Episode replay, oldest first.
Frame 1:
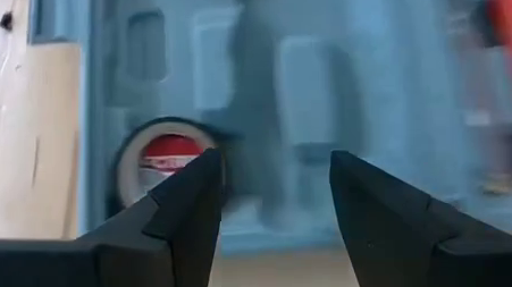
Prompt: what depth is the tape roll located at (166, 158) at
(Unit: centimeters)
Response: 14.3

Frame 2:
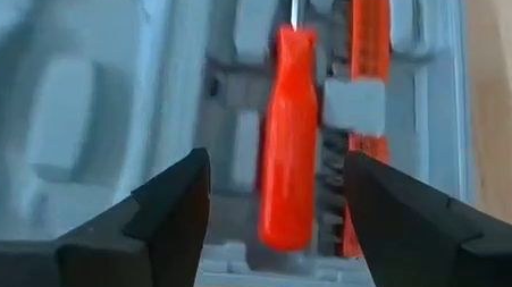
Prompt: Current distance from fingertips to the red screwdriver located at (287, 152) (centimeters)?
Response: 3.6

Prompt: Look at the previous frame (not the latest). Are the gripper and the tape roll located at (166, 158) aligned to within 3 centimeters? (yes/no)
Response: no

